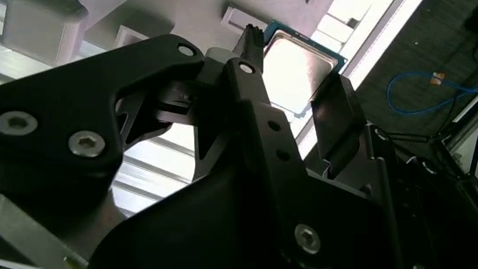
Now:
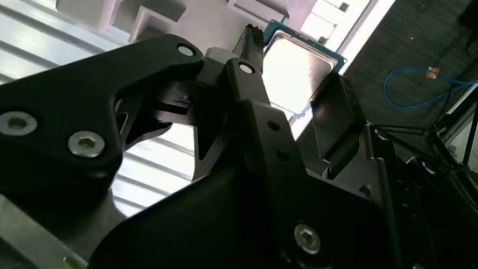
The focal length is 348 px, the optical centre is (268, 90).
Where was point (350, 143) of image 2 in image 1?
on the gripper
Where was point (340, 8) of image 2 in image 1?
[349, 24]
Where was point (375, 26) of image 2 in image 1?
[387, 45]
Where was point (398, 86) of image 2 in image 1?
[402, 92]
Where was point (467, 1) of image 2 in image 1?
[473, 5]
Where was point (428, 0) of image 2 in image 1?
[433, 4]
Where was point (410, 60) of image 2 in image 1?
[414, 66]
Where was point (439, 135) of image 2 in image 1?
[444, 142]
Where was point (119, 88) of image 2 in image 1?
on the gripper
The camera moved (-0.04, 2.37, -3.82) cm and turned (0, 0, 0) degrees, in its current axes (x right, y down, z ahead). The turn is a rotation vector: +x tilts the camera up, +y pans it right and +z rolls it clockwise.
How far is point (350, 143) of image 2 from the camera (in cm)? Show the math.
Same point in image 1: it moves with the camera, so can't triangulate
Estimated depth: about 12.9 cm
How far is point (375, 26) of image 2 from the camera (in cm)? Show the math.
Same point in image 1: (387, 45)
Lens distortion: small
Without the rotation = (387, 45) rotated by (0, 0, 0) degrees = (387, 45)
Shift in y = 45 - 26 = 19 px
Pixels from centre = 45 - 90 = -45 px
Depth = (focal length * move down - pixels from centre * move ahead) / shift = (348 * 2.37 - (-45) * (-3.82)) / 19 = (824.76 - 171.9) / 19 = 652.86 / 19 = 34.4 cm
